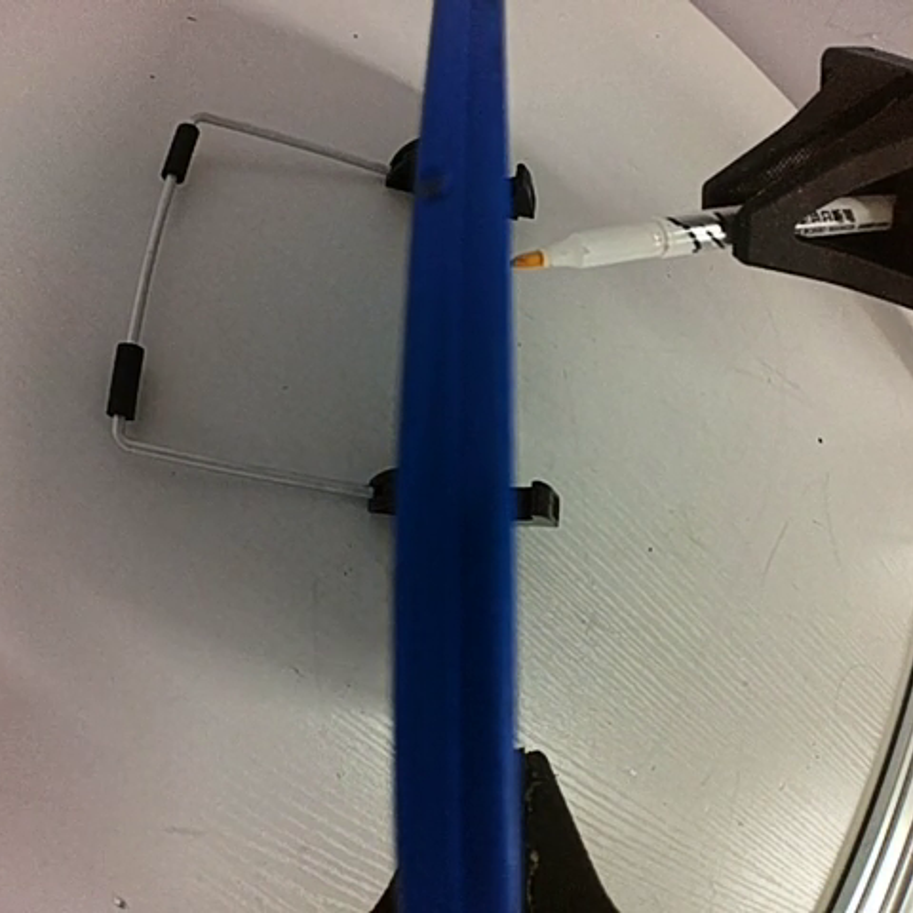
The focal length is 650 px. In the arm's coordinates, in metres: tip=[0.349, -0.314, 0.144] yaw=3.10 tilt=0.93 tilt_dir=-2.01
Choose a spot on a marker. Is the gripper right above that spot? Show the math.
Marker: at (679, 236)
Spot straight below the gripper: (325, 724)
Gap right in the picture: about 0.039 m
Gap up in the picture: about 0.110 m
Picture right, in the arm's axes = (cos(yaw), sin(yaw)) = (cos(3.10), sin(3.10)) = (-0.999, 0.042)
Picture up, in the arm's axes = (-sin(yaw), cos(yaw)) = (-0.042, -0.999)
Move = gap right * picture right + gap up * picture up = 0.039 * (-0.999, 0.042) + 0.110 * (-0.042, -0.999) = (-0.044, -0.108) m
Goal = tip + move = (0.349, -0.314) + (-0.044, -0.108) = (0.305, -0.422) m
Distance to move = sqrt((-0.044)^2 + (-0.108)^2) = 0.117 m
Lined up (within 0.02 m)? 0.117 >= 0.02, so no
